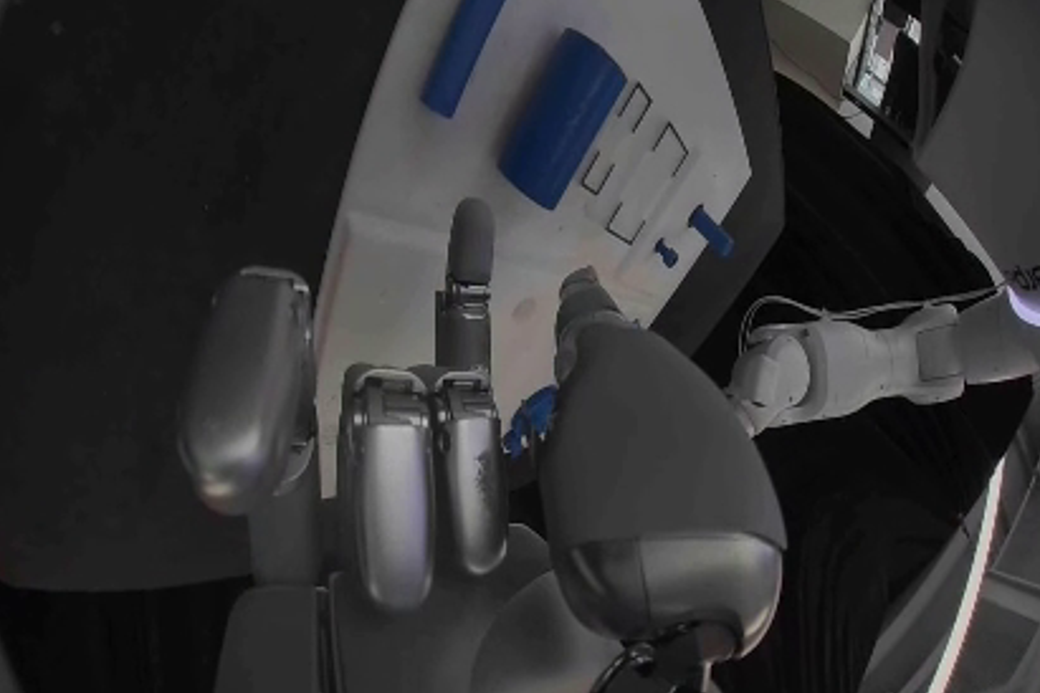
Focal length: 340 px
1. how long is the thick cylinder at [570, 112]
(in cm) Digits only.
6.0
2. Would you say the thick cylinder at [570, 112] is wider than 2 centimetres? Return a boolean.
True
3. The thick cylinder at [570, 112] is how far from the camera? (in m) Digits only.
0.125
